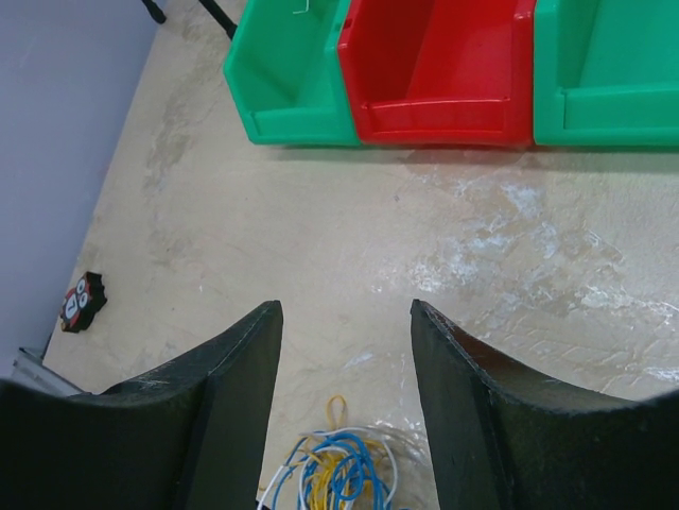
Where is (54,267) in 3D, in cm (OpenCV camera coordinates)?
(-42.6, 0.8, 59.9)

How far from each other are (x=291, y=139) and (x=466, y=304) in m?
0.195

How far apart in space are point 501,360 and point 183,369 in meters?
0.067

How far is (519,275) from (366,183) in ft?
0.451

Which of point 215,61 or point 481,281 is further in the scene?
point 215,61

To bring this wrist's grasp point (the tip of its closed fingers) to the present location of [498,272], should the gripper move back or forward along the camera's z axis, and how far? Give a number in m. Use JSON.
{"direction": "forward", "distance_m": 0.102}

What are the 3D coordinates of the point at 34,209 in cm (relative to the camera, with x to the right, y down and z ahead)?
(-43.7, -7.2, 57.4)

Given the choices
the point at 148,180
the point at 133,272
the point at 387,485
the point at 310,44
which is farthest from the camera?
the point at 148,180

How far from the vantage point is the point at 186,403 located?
64 millimetres

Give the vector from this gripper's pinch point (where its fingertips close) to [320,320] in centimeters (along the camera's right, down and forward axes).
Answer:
(-1.9, 2.6, 16.6)

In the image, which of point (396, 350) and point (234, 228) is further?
point (234, 228)

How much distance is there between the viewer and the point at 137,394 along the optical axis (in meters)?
0.066

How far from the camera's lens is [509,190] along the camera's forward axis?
0.855 feet

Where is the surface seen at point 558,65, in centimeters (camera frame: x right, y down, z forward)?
(10.4, -9.7, 20.5)

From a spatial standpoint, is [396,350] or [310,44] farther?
[310,44]

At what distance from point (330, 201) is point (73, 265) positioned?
0.486 m

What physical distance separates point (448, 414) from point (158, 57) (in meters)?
0.675

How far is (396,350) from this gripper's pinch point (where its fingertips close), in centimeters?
13.6

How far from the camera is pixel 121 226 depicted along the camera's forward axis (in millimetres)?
527

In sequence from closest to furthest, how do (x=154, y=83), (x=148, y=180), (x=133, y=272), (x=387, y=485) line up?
(x=387, y=485) < (x=133, y=272) < (x=148, y=180) < (x=154, y=83)

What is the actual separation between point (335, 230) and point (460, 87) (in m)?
0.138

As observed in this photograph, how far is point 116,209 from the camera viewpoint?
54.7 centimetres

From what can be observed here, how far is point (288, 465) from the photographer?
275 mm

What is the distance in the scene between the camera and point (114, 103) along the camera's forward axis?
0.640m

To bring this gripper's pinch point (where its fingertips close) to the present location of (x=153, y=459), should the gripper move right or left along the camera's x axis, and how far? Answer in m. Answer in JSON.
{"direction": "left", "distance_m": 0.025}

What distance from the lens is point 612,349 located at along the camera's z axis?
8.25 inches

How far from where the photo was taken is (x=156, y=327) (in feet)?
1.409
